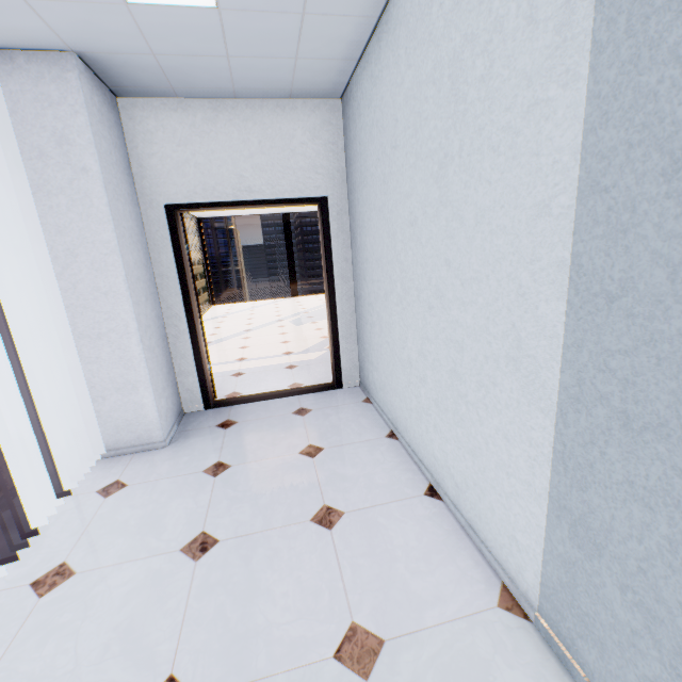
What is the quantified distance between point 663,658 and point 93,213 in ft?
12.0

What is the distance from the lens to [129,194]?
117 inches

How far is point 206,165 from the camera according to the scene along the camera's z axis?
3.23 metres

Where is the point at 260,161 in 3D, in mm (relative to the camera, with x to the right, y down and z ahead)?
(-782, -1746, 3316)

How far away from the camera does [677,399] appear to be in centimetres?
82

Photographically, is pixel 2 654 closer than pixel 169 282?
Yes

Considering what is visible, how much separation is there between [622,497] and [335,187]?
11.0 feet

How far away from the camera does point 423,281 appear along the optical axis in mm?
2080

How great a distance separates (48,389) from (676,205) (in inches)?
148

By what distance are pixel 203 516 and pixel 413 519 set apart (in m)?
1.34

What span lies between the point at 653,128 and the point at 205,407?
3.89 meters

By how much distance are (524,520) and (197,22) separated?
3257 millimetres

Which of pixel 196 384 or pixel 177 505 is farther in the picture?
pixel 196 384

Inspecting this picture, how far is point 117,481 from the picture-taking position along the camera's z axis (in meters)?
2.63

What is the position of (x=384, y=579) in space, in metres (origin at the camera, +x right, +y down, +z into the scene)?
(0.21, 1.18, 1.69)

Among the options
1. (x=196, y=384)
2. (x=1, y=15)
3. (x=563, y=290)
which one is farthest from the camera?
(x=196, y=384)

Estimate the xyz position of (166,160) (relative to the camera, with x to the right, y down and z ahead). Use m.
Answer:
(-1.61, -1.67, 3.15)

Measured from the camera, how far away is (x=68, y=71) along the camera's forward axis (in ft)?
7.59

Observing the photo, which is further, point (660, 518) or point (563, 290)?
point (563, 290)

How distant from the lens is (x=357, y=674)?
4.33 feet

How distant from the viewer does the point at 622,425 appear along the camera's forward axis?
0.96 meters

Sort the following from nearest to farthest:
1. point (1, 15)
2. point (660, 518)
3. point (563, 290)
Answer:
point (660, 518)
point (563, 290)
point (1, 15)

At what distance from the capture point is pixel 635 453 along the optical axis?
0.94 meters
